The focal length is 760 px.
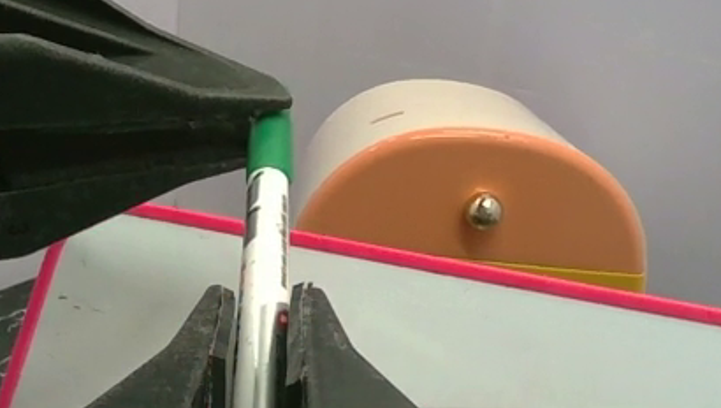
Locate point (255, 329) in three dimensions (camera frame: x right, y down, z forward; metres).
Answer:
(-0.017, 0.020, 0.118)

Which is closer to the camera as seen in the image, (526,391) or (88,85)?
(88,85)

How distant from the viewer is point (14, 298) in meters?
0.69

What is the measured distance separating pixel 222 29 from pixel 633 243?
526 millimetres

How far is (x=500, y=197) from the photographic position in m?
0.46

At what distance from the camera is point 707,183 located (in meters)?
0.61

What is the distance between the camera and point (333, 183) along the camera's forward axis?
45.2cm

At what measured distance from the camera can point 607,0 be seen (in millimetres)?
616

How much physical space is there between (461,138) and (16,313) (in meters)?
0.45

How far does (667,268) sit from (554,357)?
43.1cm

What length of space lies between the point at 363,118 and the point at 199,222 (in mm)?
261

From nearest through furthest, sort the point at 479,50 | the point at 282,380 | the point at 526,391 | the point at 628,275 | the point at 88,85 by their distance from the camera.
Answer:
the point at 282,380, the point at 88,85, the point at 526,391, the point at 628,275, the point at 479,50

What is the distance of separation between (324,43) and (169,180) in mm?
594

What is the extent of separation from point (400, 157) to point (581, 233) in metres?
0.12

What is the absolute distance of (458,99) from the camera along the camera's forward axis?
20.54 inches

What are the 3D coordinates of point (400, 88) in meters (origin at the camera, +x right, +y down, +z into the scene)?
(0.028, -0.085, 0.567)

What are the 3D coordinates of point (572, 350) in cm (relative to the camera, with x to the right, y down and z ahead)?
(6.8, 4.7, 25.1)

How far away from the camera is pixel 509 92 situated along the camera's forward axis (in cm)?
67.6

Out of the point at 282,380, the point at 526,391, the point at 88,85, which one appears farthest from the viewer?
the point at 526,391

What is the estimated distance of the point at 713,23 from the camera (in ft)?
1.91

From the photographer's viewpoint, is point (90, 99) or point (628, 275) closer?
point (90, 99)

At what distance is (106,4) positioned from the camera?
7.66 inches
